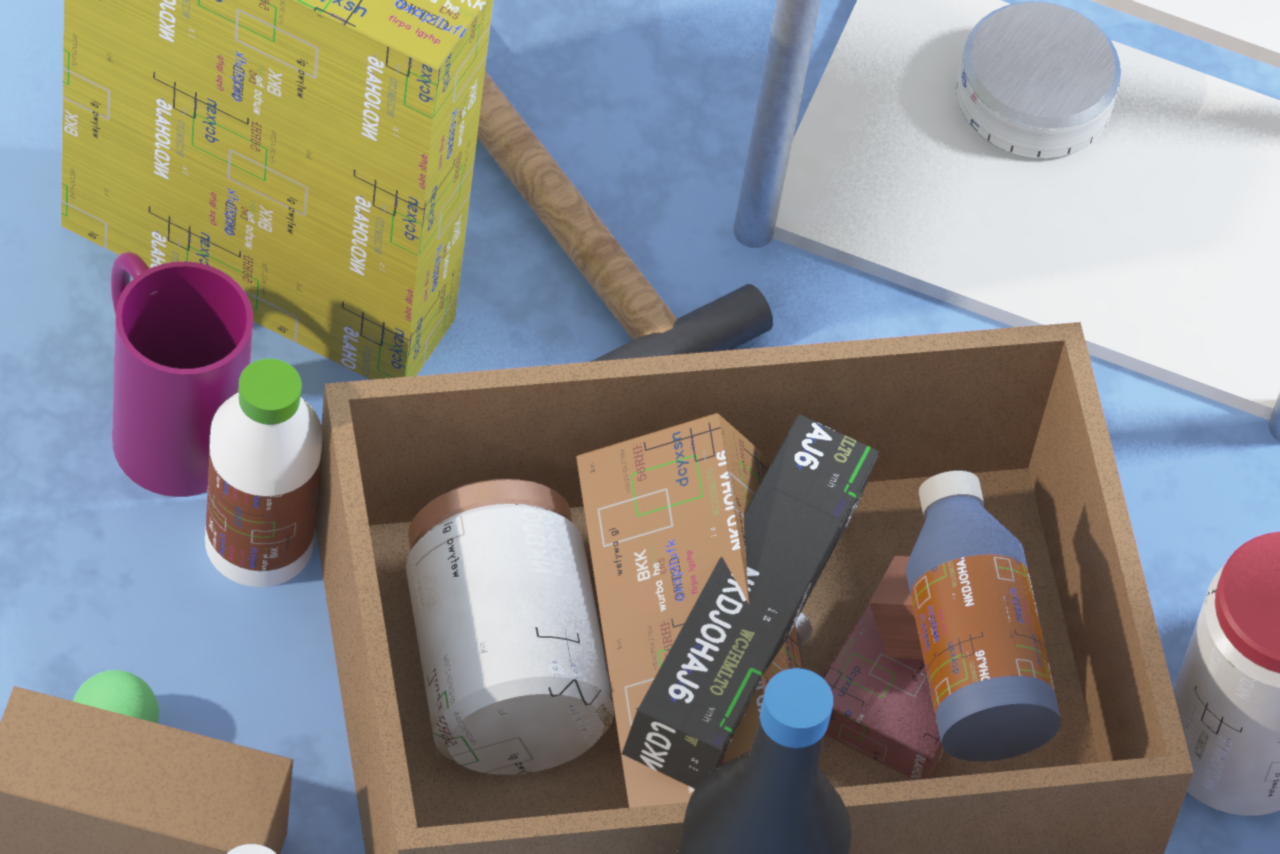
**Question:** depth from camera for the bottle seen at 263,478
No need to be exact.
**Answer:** The bottle seen at 263,478 sits about 2.6 m away.

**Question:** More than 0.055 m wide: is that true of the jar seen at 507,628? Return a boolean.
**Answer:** True

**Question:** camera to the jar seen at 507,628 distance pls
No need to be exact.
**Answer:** 2.6 m, roughly.

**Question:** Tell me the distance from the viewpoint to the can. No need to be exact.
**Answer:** Depth: 2.9 m.

